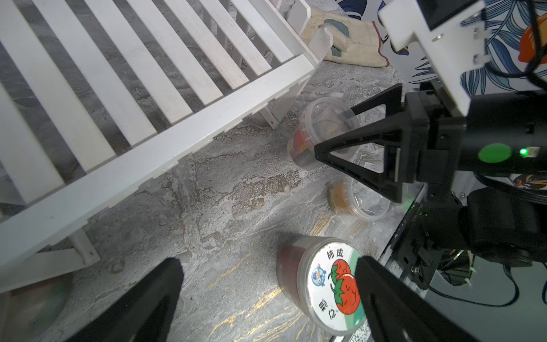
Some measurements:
> depth from camera for the spot at pixel (263, 105)
(Unit: mm) Reply in plain English.
In camera coordinates, the spot at pixel (263, 105) has a depth of 179 mm.
> Now find how far the jar seen at (331, 284) is from the spot at pixel (320, 96). (Unit: mm) Reply in plain English.
The distance separating the spot at pixel (320, 96) and the jar seen at (331, 284) is roughly 301 mm.
> Could you estimate how far the spot at pixel (346, 74) is from the camera (mm)? Reply in plain English.
The photo places the spot at pixel (346, 74) at a depth of 417 mm.
